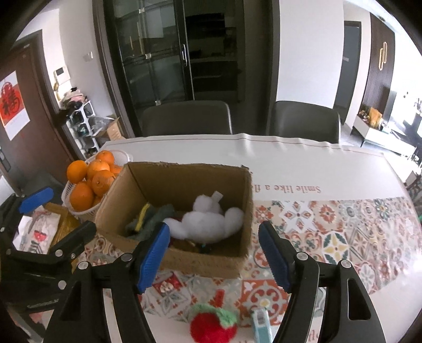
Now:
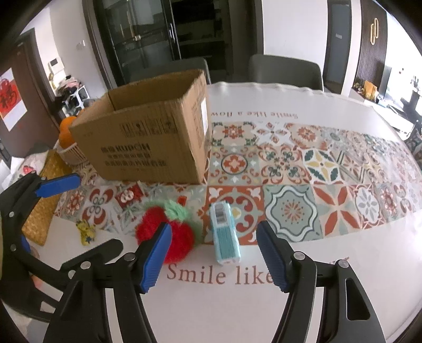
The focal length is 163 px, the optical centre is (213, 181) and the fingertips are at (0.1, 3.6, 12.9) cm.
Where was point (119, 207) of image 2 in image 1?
[157, 293]
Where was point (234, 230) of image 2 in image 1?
[269, 327]
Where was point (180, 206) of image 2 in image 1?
[228, 312]
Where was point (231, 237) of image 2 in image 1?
[267, 333]
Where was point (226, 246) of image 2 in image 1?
[264, 338]
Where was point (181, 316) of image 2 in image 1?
out of view
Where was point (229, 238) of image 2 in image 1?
[266, 334]
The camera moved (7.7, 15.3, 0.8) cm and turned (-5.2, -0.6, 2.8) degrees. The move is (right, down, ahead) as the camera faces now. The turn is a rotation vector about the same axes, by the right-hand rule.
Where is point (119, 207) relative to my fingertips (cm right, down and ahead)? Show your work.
Match in image 1: (157, 293)
Lens distortion: too large to triangulate
Depth by eye ≈ 26.5 cm
Right of the camera ≈ -17.6 cm
Down from the camera ≈ 4.8 cm
From the fingertips = (right, down, depth) - fingertips = (-17.6, 4.8, 26.5) - (0.1, 3.6, 12.9) = (-17.7, 1.2, 13.6) cm
If I closed now, would that point be between the fingertips? no
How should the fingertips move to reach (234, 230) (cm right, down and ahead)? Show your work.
Match in image 1: (269, 327)
Lens distortion: too large to triangulate
Depth by eye ≈ 17.2 cm
Right of the camera ≈ 2.3 cm
Down from the camera ≈ 5.4 cm
From the fingertips = (right, down, depth) - fingertips = (2.3, 5.4, 17.2) - (0.1, 3.6, 12.9) = (2.2, 1.8, 4.3) cm
If I closed now, would that point be between the fingertips? no
